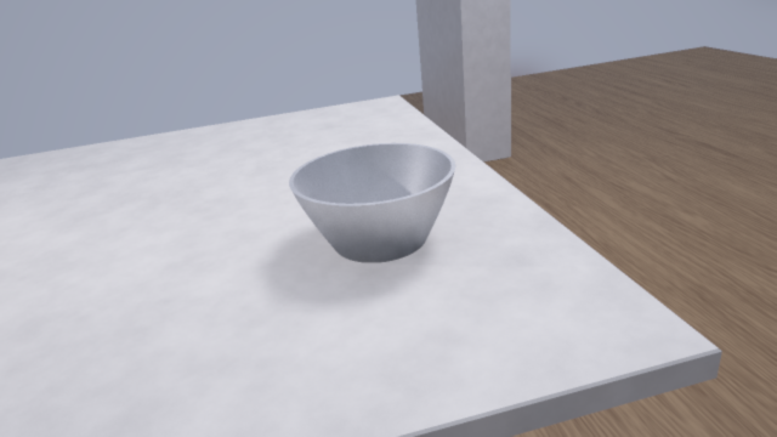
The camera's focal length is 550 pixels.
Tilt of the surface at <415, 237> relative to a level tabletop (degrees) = 63
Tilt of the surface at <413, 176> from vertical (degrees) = 24
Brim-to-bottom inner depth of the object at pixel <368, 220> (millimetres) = 80
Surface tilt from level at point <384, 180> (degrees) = 66
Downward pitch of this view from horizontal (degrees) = 26
